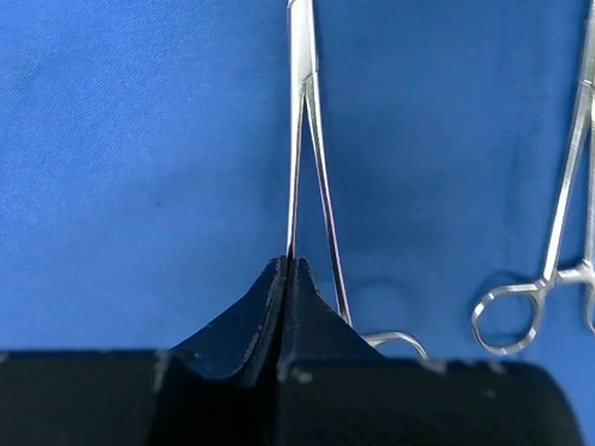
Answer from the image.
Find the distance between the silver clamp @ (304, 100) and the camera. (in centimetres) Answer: 15 centimeters or so.
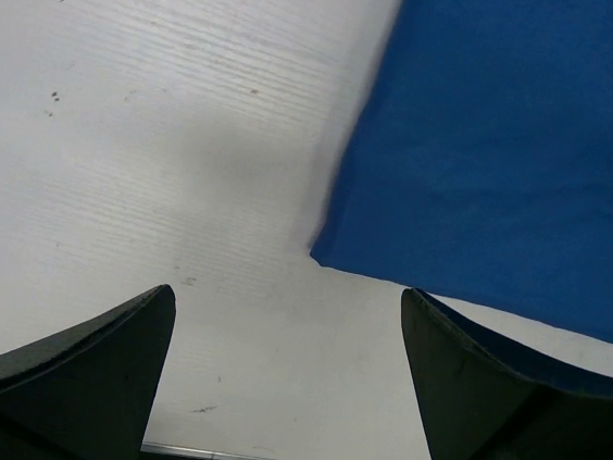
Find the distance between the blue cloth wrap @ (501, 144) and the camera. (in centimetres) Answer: 28 centimeters or so.
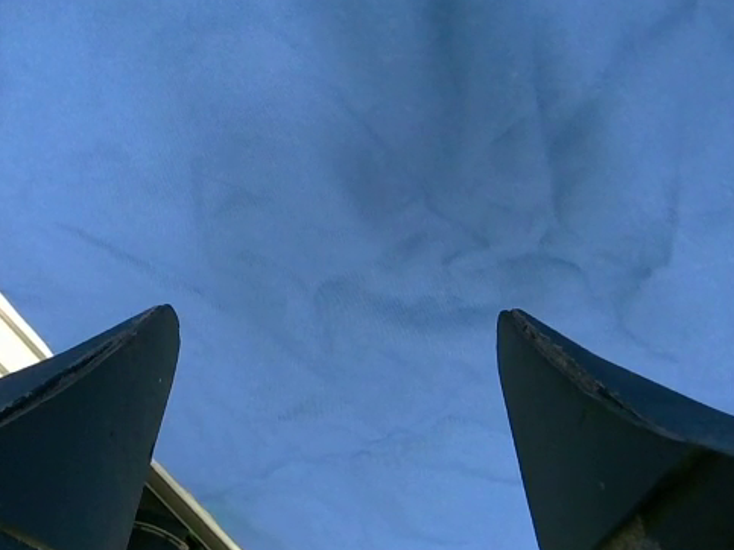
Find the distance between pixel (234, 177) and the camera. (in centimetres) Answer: 23 centimeters or so.
